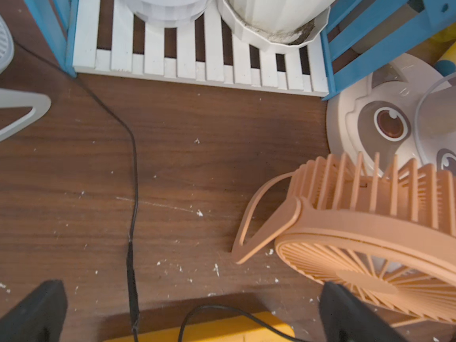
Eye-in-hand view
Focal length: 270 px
From the fingertips, how far forward (along the gripper axis) is the orange-yellow power strip? Use a full sentence.
For the fingertips to be even with the orange-yellow power strip, the arm must advance 0.058 metres.
How far should the fingers shift up or down, in the wrist frame, to be in line with the orange-yellow power strip? Use a full sentence.
To line the gripper up with the orange-yellow power strip in its own frame, it must move 0.141 metres down.
left or right to line up w/ the orange-yellow power strip? Use a full sentence.
For alignment with the orange-yellow power strip, the direction of travel is right.
